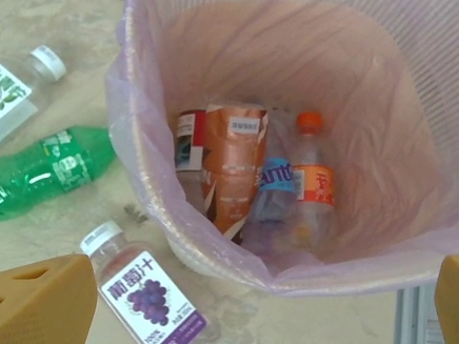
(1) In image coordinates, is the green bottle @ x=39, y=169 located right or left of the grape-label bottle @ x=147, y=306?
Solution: left
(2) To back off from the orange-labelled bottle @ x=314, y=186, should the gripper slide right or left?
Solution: left
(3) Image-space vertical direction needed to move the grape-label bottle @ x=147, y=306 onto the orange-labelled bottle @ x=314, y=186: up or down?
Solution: up
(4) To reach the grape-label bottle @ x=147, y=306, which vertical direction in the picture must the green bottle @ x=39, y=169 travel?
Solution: down
